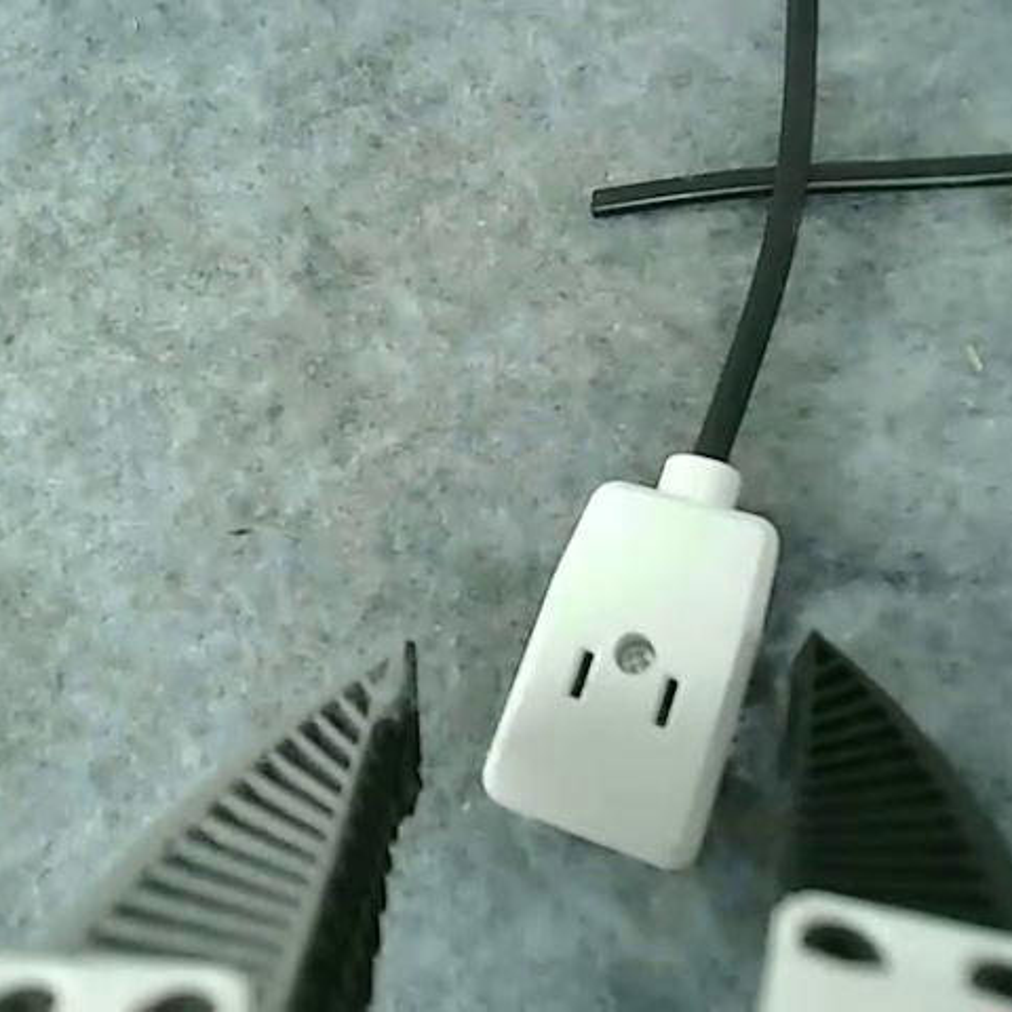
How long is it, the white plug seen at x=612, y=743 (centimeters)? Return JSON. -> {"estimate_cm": 5.4}
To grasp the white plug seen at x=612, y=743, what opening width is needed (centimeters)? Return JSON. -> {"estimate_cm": 2.8}
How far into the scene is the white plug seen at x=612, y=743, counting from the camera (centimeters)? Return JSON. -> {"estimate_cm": 12.4}
